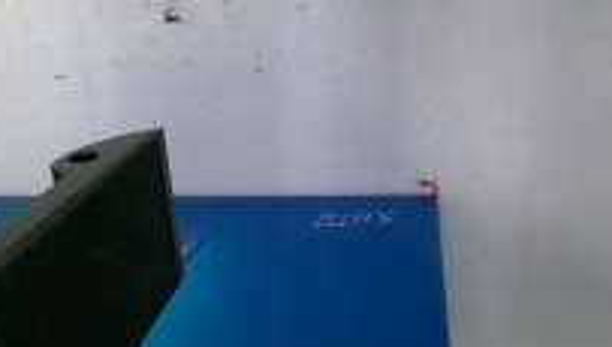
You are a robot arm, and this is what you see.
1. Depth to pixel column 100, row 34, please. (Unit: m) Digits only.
0.302
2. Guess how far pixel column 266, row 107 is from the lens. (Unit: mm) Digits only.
300
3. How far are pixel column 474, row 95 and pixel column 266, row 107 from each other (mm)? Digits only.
93
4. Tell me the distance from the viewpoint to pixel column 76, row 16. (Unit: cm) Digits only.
30.1
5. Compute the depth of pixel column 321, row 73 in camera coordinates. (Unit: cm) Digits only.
29.1
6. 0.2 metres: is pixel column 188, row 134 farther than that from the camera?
yes
